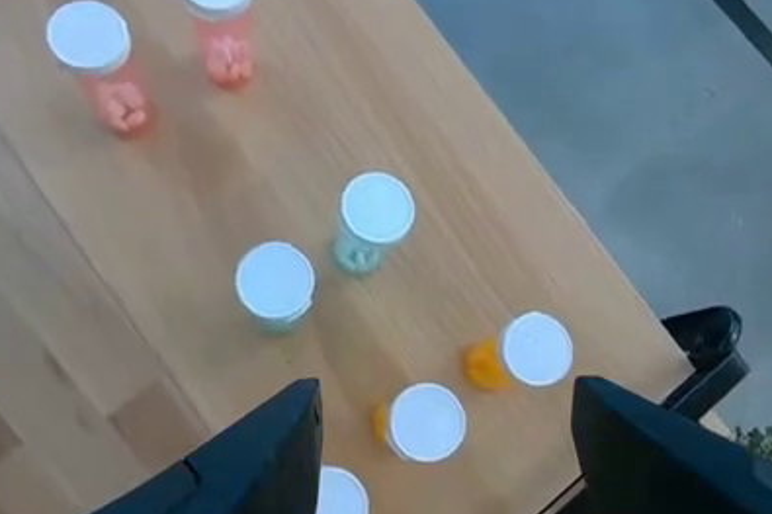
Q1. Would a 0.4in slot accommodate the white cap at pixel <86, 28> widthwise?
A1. No

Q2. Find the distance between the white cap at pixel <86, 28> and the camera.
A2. Around 0.218m

